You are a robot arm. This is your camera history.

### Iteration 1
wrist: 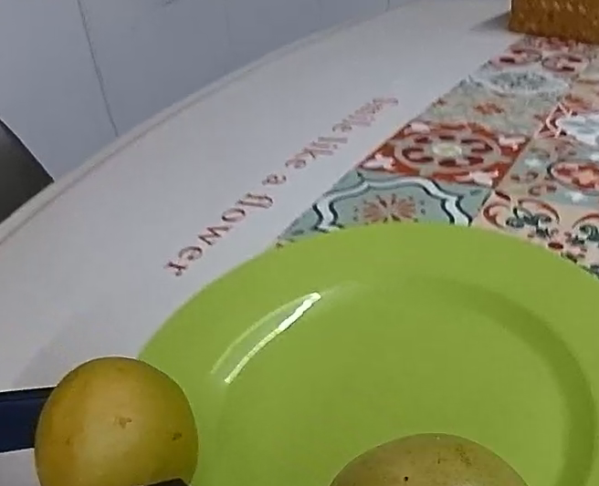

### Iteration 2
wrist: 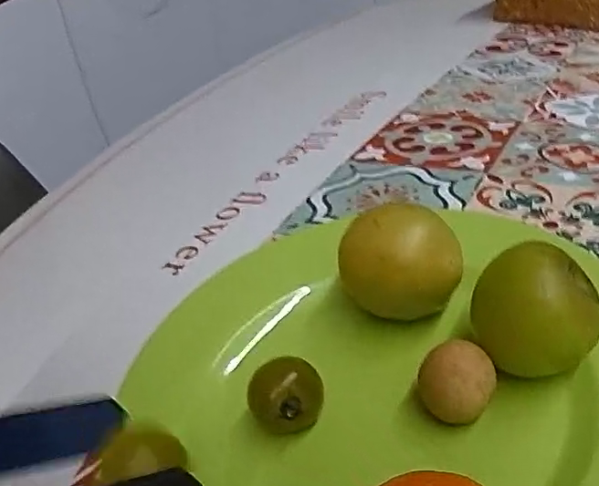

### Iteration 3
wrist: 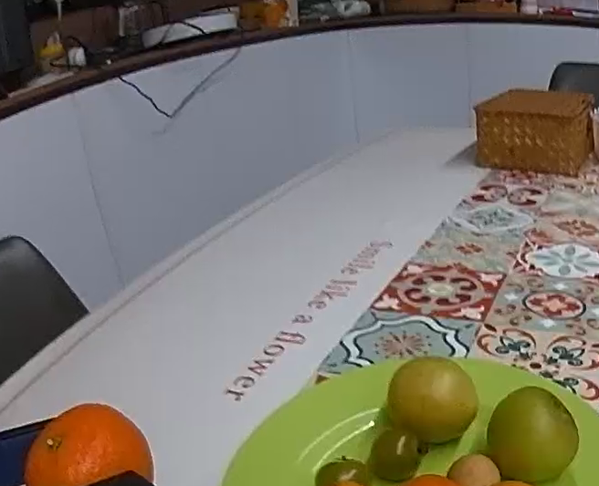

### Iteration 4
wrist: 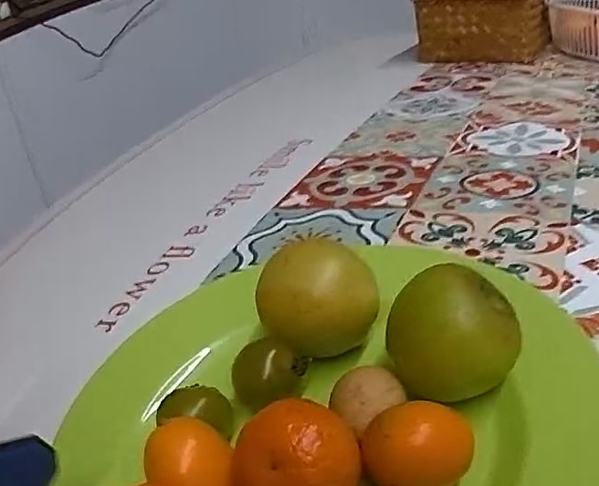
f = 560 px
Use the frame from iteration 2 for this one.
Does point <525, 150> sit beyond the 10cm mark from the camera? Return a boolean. True
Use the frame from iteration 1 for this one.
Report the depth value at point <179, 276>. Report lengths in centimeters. Approx. 32.4cm
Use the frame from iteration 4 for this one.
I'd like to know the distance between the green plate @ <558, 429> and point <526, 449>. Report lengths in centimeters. Approx. 1.3cm
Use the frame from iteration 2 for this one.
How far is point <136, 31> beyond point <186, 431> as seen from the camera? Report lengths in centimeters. Approx. 92.1cm
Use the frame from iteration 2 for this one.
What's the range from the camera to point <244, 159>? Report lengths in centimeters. Approx. 44.0cm
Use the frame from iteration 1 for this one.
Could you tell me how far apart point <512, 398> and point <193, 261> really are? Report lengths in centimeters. Approx. 20.4cm
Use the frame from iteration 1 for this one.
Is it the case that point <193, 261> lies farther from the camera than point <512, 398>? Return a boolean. True
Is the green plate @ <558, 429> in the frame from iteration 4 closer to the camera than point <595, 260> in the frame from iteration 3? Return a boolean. True
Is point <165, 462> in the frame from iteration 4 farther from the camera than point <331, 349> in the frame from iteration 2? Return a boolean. False
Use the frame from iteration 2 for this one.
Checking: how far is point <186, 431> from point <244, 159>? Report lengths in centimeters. Approx. 26.8cm
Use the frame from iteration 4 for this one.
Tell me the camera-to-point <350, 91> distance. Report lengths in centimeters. Approx. 65.5cm
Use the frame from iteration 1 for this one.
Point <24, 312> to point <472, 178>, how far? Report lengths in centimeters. Approx. 30.1cm
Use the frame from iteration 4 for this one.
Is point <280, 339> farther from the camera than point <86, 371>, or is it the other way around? Point <86, 371>
